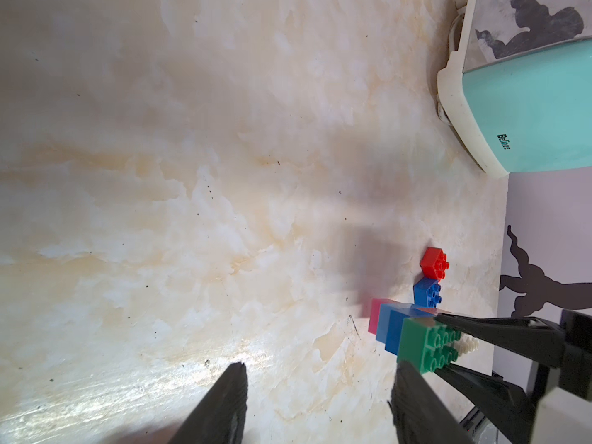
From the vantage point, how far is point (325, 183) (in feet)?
0.804

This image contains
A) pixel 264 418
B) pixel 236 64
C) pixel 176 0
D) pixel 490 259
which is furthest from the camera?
pixel 490 259

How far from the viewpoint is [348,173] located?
26.3cm

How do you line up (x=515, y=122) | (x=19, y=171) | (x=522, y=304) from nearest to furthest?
(x=19, y=171)
(x=515, y=122)
(x=522, y=304)

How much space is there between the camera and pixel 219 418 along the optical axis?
0.241 ft

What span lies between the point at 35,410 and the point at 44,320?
0.039m

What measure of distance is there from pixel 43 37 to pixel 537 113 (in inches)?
18.03

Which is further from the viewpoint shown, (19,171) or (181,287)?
(181,287)

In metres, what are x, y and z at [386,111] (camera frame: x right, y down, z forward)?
(0.100, -0.113, 0.297)

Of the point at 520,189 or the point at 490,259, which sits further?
the point at 520,189

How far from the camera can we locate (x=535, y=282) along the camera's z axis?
61.0 centimetres

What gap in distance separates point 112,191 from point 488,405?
0.267m

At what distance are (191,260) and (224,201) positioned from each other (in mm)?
41

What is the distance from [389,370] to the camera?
1.080 ft

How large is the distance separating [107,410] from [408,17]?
1.380 feet

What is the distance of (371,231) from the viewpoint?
29.1cm

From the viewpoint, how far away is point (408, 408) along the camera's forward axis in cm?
7.8

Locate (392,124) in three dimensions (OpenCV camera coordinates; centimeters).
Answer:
(11.0, -10.2, 30.5)

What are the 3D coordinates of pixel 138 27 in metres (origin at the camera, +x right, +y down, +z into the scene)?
(-0.082, -0.096, 0.153)

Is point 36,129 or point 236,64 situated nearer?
point 36,129

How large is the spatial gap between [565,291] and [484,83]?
541mm

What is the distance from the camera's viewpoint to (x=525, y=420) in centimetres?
16.8

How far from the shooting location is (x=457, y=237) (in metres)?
0.438
